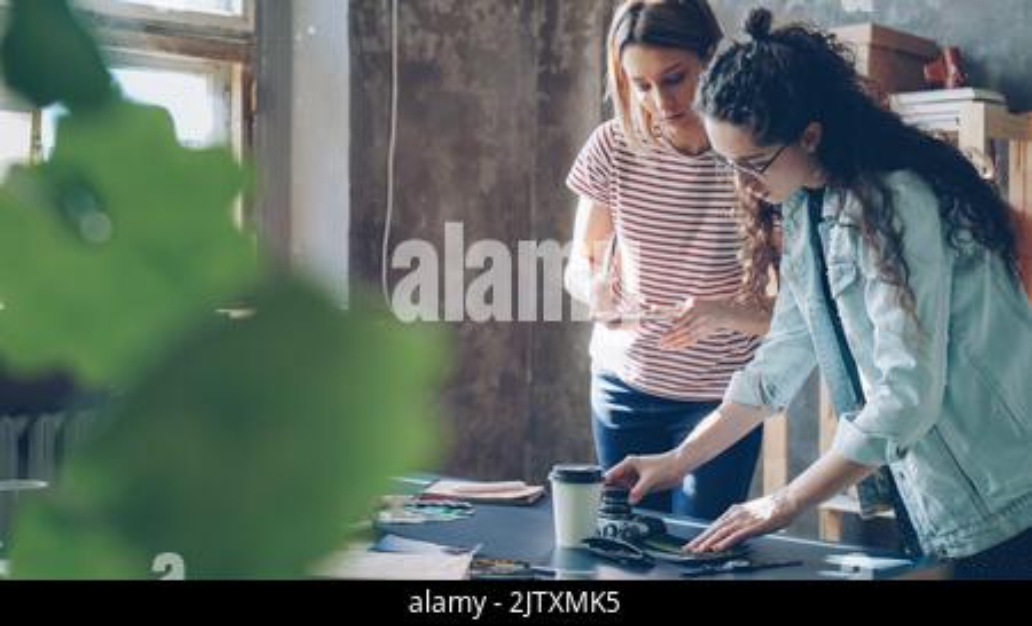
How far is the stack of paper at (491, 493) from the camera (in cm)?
387.6
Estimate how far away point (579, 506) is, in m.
3.463
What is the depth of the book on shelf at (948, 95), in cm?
475.7
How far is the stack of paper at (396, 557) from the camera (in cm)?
332.0
